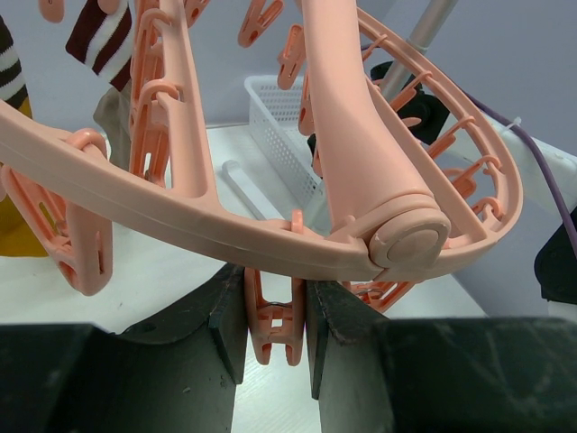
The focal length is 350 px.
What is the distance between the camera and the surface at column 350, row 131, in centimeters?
Approximately 12.3 cm
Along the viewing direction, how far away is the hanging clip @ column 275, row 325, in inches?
Approximately 5.0 in
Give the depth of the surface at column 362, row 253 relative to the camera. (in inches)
Approximately 4.2 in
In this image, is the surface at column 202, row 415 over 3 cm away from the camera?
Yes
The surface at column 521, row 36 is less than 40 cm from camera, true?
No
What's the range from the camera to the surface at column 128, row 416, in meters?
Approximately 0.045 m
